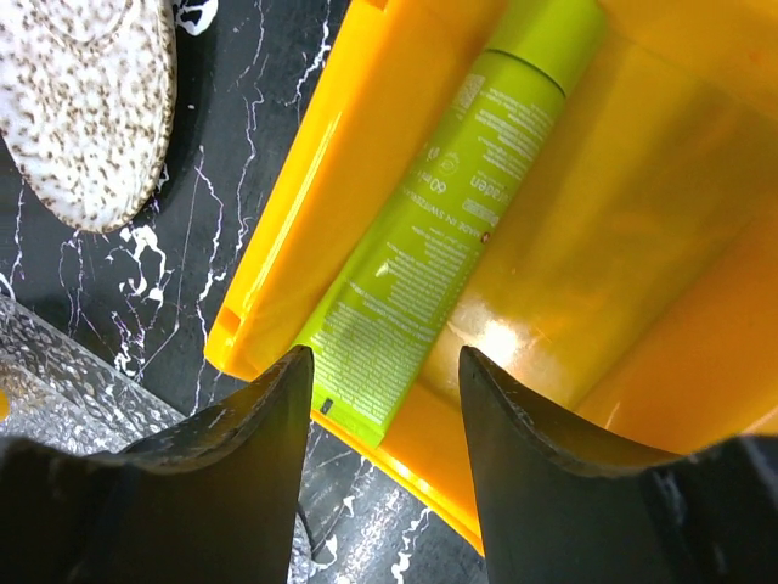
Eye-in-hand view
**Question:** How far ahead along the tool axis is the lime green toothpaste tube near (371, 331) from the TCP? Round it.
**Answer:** 1 centimetre

